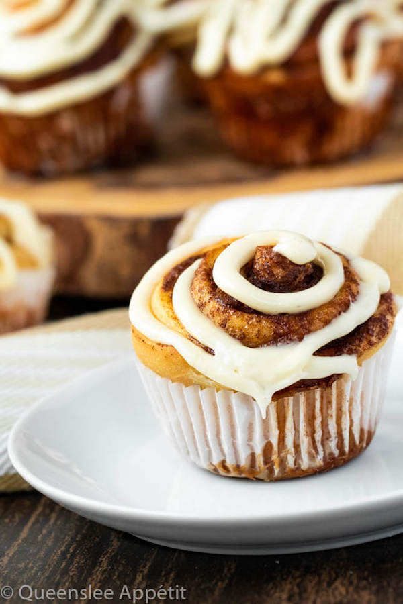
Query: Estimate the camera's range to the white paper cupcake liner at column 283, row 427. In cm, please. Roughly is fine.
Result: 38
Query: Where along the depth axis is the white icing drizzle at column 230, row 349, counting from the camera (cm)? Roughly is fine.
Result: 36
Query: how far away is the cinnamon roll muffin at column 264, row 351 from the camera in this shot
In cm, please. Roughly is fine.
Result: 36
Query: Now determine: point column 330, row 204 or point column 347, row 345, which is farther from the camera?
Result: point column 330, row 204
